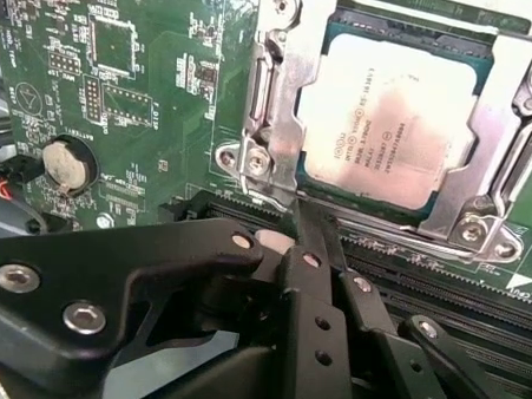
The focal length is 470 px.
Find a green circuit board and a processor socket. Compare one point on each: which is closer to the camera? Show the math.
Green circuit board: at (133, 69), depth ≈ 15.7 cm
Processor socket: at (386, 108), depth ≈ 12.8 cm
Compare the depths: 12.8 < 15.7
Closer: processor socket
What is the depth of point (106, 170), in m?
0.185
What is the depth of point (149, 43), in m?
0.150
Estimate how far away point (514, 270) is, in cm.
14.9
